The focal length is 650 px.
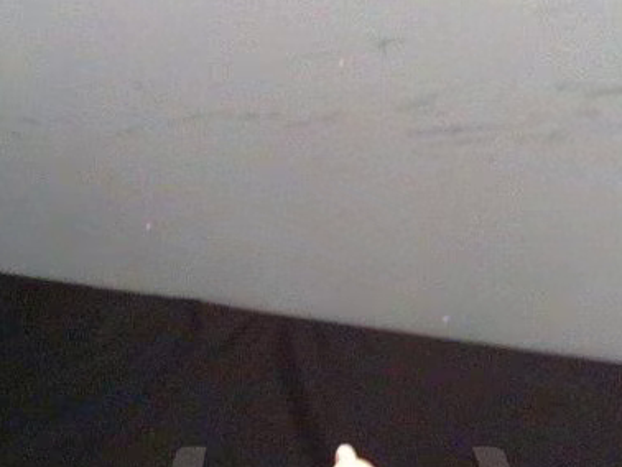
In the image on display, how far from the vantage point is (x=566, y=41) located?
360mm

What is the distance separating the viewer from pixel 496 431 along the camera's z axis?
383 mm

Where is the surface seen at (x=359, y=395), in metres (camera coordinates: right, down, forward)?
(0.033, 0.111, 0.437)

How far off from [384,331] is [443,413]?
0.352 feet

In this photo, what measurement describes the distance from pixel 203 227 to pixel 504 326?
269mm

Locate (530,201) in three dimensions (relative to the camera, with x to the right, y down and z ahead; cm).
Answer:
(13.9, -2.0, 41.1)

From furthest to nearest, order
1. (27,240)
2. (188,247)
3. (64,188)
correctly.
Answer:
(27,240), (64,188), (188,247)

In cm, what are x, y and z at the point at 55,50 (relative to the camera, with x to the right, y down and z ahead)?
(-22.1, -15.9, 56.5)

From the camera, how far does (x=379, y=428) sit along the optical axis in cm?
40.5

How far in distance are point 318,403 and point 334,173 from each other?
0.542 ft

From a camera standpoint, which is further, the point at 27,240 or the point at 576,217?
the point at 27,240

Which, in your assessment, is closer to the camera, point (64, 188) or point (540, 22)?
point (540, 22)

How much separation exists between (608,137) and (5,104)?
540 millimetres

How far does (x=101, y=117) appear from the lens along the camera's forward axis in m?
0.576

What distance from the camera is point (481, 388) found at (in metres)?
0.421

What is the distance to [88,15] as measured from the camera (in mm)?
529

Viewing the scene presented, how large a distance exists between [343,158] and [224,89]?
0.349 ft

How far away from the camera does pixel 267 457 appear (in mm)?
399

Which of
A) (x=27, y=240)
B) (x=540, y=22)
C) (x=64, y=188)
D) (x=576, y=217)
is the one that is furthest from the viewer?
(x=27, y=240)

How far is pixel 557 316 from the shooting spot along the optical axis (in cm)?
43.8

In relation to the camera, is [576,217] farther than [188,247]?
No

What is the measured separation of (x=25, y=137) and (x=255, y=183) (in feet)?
0.904

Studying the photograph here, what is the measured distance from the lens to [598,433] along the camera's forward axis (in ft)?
1.201
